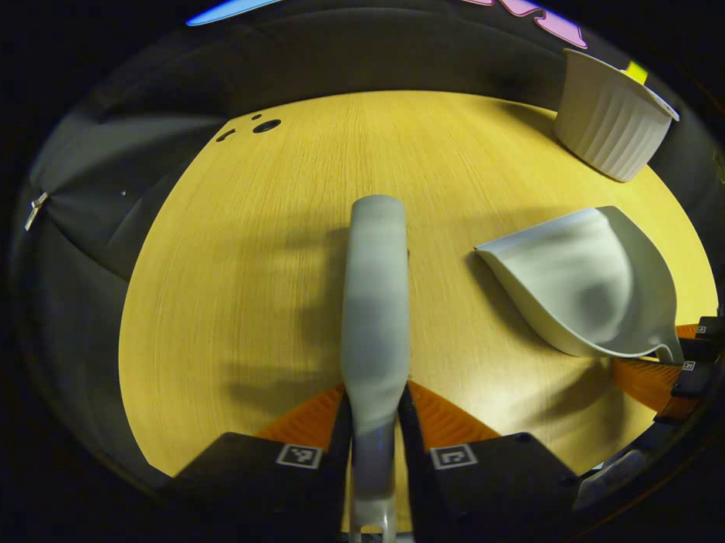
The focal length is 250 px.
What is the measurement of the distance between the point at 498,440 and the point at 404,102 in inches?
19.91

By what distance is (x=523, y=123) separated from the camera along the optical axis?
0.301 meters

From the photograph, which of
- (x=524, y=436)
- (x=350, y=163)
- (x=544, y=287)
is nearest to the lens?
(x=524, y=436)

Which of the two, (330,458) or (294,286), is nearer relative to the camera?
(330,458)

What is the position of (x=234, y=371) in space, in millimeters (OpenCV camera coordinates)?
(-108, 93, 170)

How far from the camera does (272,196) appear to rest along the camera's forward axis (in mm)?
250

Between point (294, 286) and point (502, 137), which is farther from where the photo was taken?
point (502, 137)

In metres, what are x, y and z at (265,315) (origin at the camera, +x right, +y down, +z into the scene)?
(-0.081, 0.040, 0.190)

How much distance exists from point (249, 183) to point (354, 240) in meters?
0.218

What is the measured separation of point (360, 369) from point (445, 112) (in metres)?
0.438

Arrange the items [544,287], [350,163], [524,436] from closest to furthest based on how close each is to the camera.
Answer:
1. [524,436]
2. [544,287]
3. [350,163]

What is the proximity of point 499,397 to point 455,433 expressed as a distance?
0.092 meters

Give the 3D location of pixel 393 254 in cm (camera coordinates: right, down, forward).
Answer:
(1.6, -1.0, 12.9)

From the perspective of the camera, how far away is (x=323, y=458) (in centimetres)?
6.2

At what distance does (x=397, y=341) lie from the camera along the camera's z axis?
109 mm

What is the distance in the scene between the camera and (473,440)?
2.74 inches

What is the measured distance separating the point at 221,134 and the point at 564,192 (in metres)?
0.598

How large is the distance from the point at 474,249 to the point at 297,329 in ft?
0.541

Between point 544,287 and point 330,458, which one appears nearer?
point 330,458

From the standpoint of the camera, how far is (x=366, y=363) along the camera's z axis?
0.342ft

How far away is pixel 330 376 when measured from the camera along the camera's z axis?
163 mm

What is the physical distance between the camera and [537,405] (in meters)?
0.128

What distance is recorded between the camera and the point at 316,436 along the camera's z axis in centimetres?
8.0
